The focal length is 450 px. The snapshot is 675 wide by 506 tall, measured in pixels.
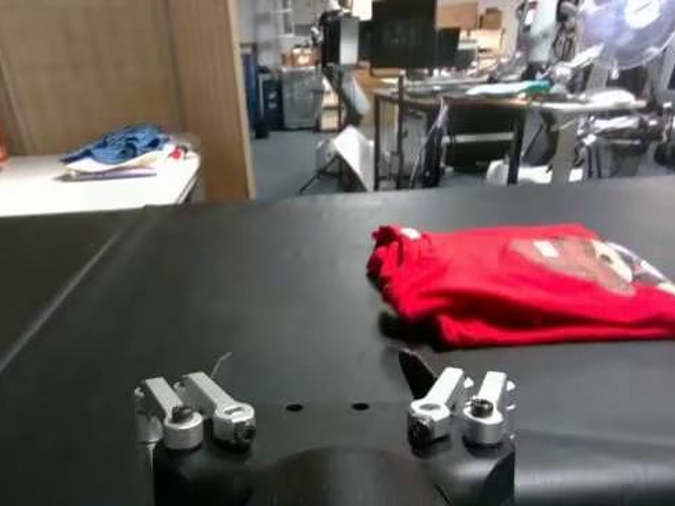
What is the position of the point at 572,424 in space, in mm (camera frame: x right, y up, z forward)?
(151, -111, 303)

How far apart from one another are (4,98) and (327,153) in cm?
288.9

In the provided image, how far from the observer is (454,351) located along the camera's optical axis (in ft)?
1.212

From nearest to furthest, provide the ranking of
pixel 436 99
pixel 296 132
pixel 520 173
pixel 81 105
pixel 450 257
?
pixel 450 257 < pixel 81 105 < pixel 436 99 < pixel 520 173 < pixel 296 132

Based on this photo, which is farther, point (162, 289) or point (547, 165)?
point (547, 165)

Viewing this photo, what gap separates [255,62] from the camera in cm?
710.1

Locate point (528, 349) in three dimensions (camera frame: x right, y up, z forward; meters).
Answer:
(0.152, -0.077, 0.373)

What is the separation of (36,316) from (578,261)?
52.2cm

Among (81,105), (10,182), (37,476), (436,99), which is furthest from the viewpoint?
(436,99)

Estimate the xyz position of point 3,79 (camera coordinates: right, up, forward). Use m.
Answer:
(-0.960, 0.500, 1.212)

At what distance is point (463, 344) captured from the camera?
371 mm

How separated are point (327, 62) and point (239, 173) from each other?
2.174 m

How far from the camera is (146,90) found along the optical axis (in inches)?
54.28

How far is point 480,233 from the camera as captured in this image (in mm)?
485

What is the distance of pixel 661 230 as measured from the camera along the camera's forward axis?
1.989ft

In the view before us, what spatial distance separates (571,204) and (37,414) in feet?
2.331

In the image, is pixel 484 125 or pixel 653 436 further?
pixel 484 125

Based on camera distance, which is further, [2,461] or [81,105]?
[81,105]

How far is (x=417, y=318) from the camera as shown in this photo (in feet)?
1.218

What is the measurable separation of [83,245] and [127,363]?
30.4 cm

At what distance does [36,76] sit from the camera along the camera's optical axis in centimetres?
124.6

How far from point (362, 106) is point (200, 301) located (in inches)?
148.19

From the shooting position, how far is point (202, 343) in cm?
37.5
